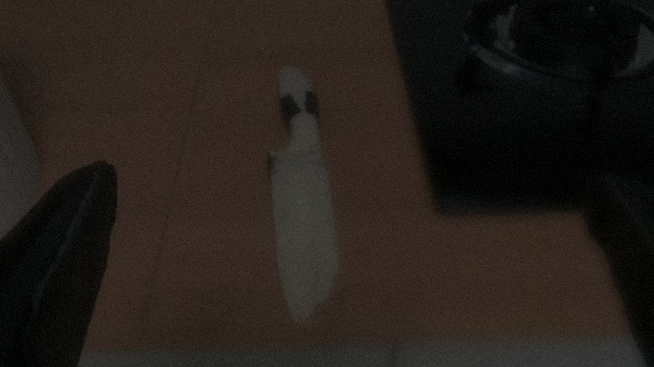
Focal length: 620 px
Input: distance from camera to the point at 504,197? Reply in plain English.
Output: Maybe 453 mm.
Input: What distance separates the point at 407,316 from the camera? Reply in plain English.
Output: 383 mm.
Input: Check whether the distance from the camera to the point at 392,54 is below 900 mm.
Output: Yes
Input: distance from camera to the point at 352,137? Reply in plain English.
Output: Somewhere near 502 mm.
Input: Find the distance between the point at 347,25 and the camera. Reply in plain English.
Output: I'd say 632 mm.
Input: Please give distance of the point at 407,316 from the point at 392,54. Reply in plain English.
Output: Around 295 mm.
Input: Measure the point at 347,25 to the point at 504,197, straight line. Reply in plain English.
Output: Approximately 270 mm.
